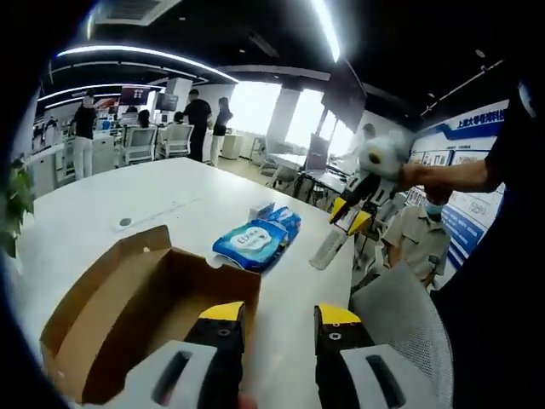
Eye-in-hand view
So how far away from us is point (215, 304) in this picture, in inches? That's 10.9 in.
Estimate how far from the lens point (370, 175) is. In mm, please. 294 mm.
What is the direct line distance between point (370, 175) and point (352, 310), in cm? They're about 29.8 cm apart.
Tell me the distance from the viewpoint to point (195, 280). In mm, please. 271 mm or so.
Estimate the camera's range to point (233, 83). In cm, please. It's 384.5 cm away.
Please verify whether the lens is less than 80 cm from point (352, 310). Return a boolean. True
